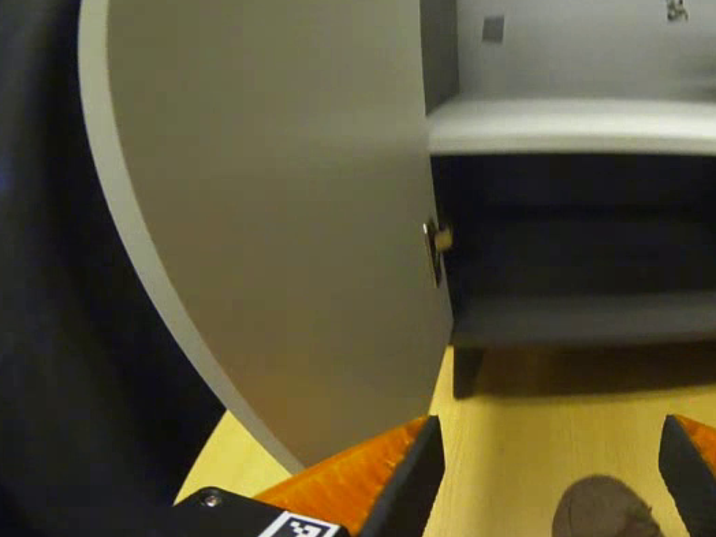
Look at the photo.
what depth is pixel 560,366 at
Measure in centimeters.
Pixel 560,366 sits about 48.2 centimeters away.
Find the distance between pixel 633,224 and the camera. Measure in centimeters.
About 47.6 centimeters.
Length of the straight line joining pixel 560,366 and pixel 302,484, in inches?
Approximately 18.1 inches.
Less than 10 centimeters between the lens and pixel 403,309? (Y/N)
N.
